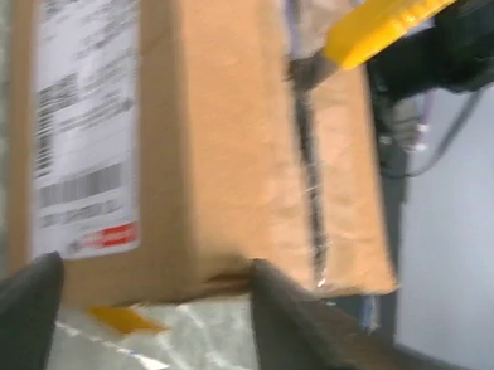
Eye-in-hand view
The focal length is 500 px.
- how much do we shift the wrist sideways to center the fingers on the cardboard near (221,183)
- 0.8 inches to the right
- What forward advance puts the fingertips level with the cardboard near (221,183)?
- 0.9 inches
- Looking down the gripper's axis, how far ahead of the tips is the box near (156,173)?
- 1.0 inches
